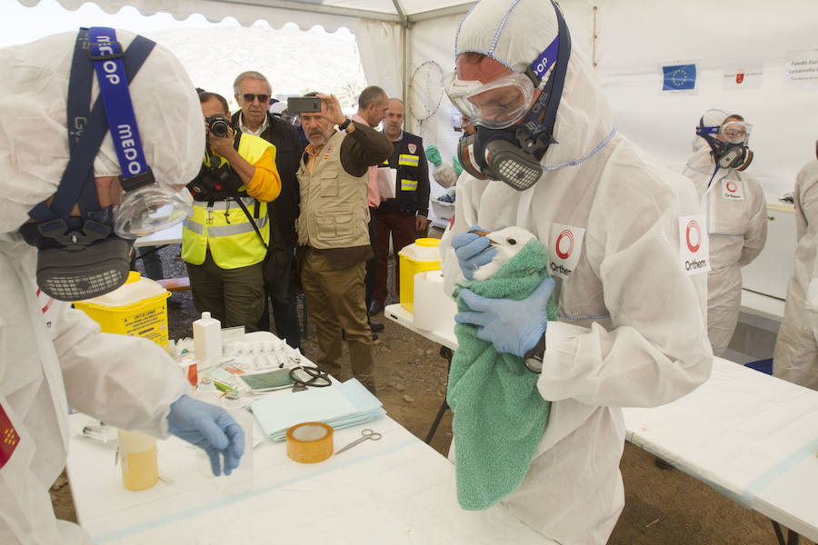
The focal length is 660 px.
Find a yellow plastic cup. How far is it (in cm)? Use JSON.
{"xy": [138, 460], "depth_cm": 112.3}
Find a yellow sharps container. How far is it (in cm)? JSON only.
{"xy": [132, 310], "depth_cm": 160.1}
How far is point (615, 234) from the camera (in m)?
0.94
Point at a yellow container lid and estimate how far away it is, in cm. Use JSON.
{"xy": [127, 293], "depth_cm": 163.5}
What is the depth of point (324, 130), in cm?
227.7
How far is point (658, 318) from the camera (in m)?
0.91
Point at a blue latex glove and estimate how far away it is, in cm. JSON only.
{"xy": [509, 319], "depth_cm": 96.0}
